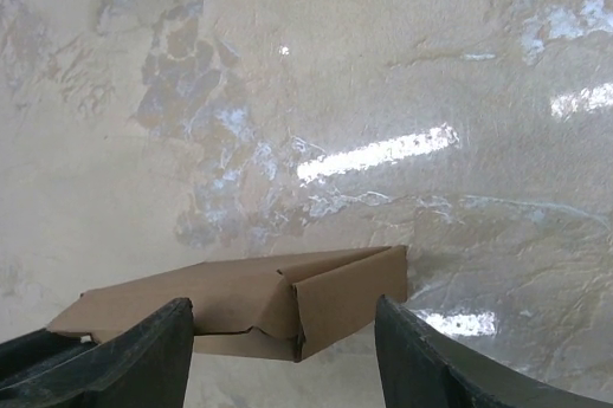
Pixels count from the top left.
Please report the left/right offset of the cardboard located at x=281, y=308 from the gripper. Use metres.
left: 0.001

